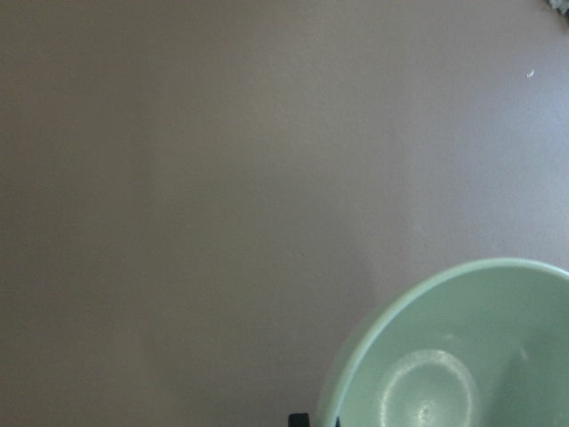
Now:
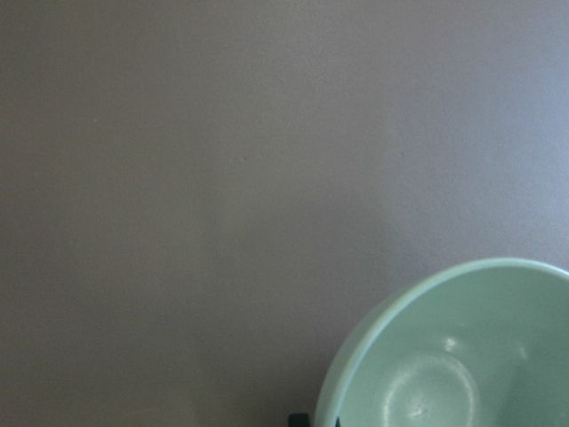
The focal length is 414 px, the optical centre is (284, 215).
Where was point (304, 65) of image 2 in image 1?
[342, 166]
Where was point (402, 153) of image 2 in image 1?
[419, 239]
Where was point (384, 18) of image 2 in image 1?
[407, 122]
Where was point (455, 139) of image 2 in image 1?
[463, 225]
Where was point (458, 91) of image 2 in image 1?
[465, 183]
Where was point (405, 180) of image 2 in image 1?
[422, 262]
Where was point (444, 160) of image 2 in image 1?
[454, 244]
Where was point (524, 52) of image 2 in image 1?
[521, 146]
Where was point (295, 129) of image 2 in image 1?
[335, 221]
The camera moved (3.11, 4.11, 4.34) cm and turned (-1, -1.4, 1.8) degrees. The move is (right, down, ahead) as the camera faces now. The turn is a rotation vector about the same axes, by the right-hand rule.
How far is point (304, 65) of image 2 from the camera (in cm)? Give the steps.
Match in image 1: (342, 166)
Lens distortion: small
Corrected for the turn = (342, 166) rotated by (1, 1.4, -1.8) degrees = (351, 156)
Disparity in y = 156 - 65 = 91 px
Pixels from centre = 156 - 215 = -59 px
Depth = (focal length × move down - pixels from centre × move ahead) / disparity = (414 × 4.11 - (-59) × 4.34) / 91 = (1701.54 - (-256.06)) / 91 = 1957.6 / 91 = 21.5 cm
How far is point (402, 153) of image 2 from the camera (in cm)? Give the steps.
Match in image 1: (419, 239)
Lens distortion: small
Corrected for the turn = (419, 239) rotated by (1, 1.4, -1.8) degrees = (431, 227)
Disparity in y = 227 - 153 = 74 px
Pixels from centre = 227 - 215 = 12 px
Depth = (focal length × move down - pixels from centre × move ahead) / disparity = (414 × 4.11 - 12 × 4.34) / 74 = (1701.54 - 52.08) / 74 = 1649.46 / 74 = 22.3 cm
